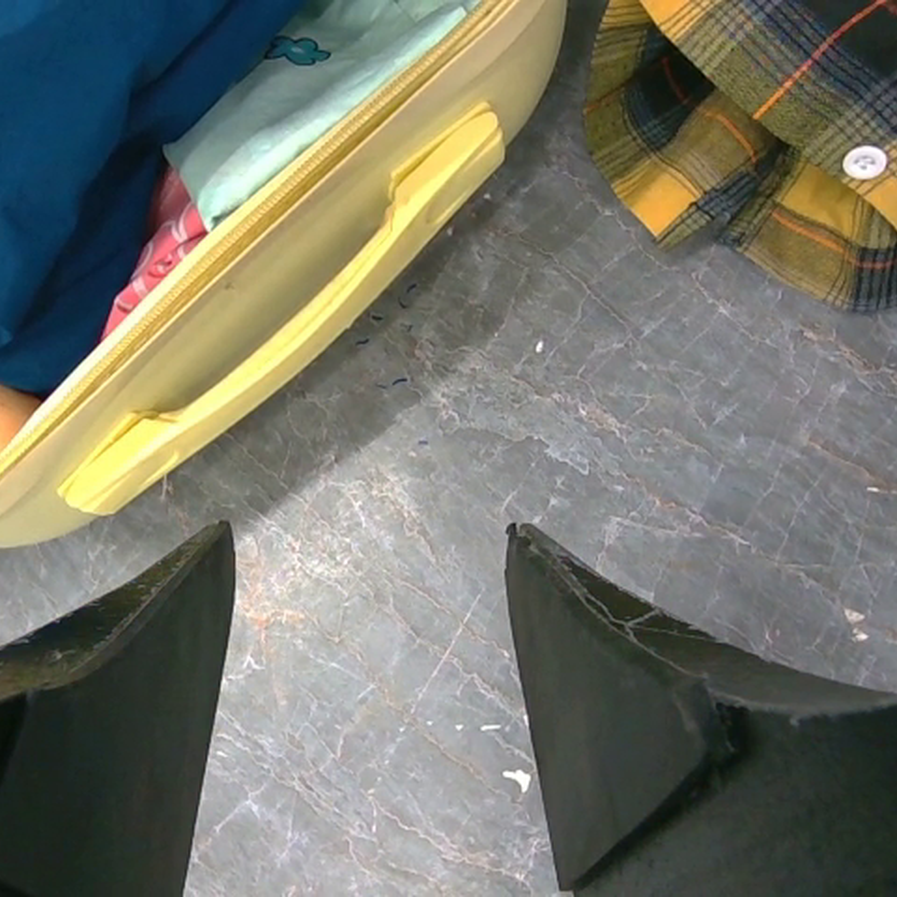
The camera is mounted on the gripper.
If the gripper moved left, as seen from its wrist camera, would that carry it toward the handle?
yes
If the camera pans left, does the handle leave the frame later or earlier than whatever is at the centre right now?
later
